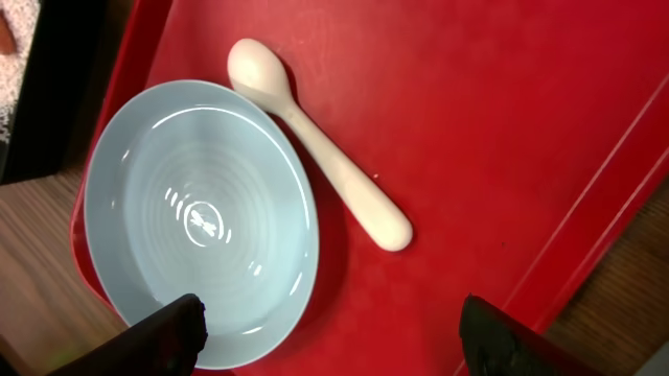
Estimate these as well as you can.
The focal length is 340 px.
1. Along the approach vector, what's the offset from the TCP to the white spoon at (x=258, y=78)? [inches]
5.4 in.
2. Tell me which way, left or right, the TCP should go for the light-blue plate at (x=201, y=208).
Left.
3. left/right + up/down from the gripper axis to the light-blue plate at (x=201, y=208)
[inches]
Left by 3.6 in, then down by 1.6 in.
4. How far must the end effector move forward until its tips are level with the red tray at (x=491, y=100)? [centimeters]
10.1 cm.
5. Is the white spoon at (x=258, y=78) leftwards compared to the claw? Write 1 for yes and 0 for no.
1
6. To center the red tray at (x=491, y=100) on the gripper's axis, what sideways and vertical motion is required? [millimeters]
Right by 80 mm, then up by 40 mm.
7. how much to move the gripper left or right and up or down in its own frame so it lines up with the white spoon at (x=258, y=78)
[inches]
Left by 1.7 in, then up by 1.8 in.
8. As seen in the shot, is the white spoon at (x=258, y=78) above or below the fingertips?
Above.
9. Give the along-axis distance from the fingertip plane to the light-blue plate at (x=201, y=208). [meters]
0.135 m.
